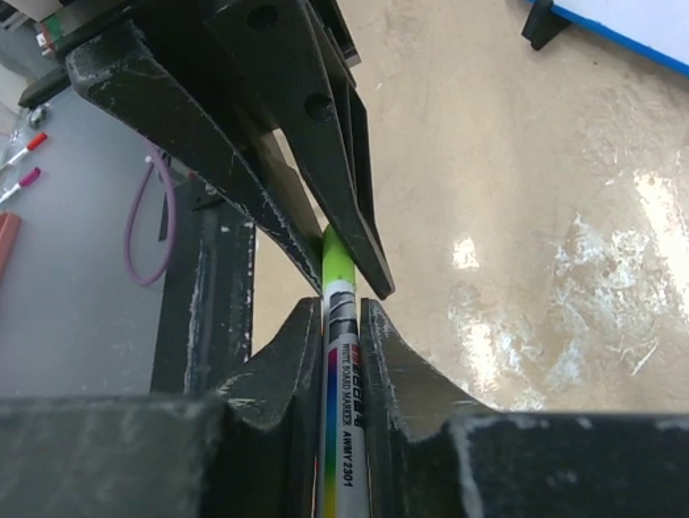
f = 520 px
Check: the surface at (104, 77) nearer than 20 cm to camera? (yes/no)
Yes
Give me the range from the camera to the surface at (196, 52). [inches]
5.6 in
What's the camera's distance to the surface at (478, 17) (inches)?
17.4 in
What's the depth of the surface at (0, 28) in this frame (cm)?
171.2 cm
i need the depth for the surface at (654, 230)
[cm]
30.1 cm
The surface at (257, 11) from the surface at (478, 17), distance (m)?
0.376 m
